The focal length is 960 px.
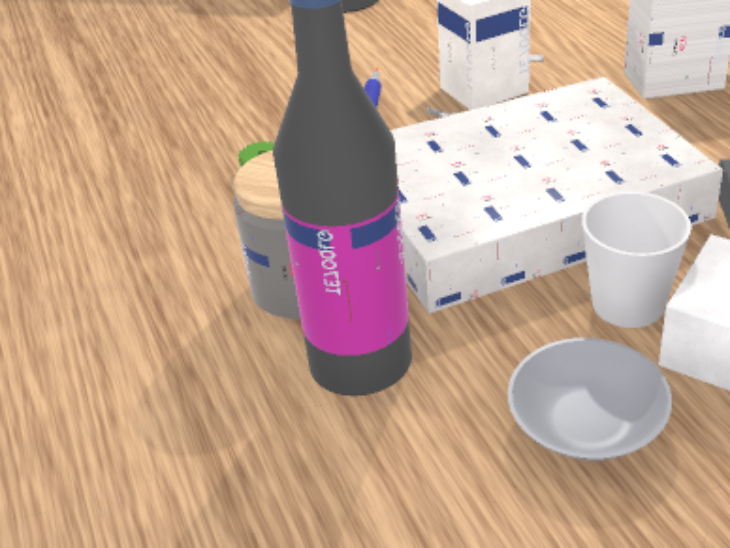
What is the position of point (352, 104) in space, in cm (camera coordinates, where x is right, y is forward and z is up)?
(-0.7, 58.0, 10.1)

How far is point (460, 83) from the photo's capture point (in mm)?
1008

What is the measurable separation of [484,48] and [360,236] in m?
0.426

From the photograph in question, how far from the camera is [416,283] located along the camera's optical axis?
0.770m

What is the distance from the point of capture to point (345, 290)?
2.106ft

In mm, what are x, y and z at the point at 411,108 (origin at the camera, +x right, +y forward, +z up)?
(48, 1022, 175)

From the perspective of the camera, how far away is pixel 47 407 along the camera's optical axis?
2.384 feet

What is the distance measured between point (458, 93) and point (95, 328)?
44.6 cm

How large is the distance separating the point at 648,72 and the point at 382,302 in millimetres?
489

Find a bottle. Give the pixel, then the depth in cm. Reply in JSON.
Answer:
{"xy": [341, 202], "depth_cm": 59.8}

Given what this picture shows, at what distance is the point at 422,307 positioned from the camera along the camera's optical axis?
770mm

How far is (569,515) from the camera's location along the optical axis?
1.978 feet

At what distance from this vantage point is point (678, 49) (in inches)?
38.12

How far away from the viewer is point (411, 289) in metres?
0.790

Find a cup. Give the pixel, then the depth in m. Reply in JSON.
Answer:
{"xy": [633, 277], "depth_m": 0.687}
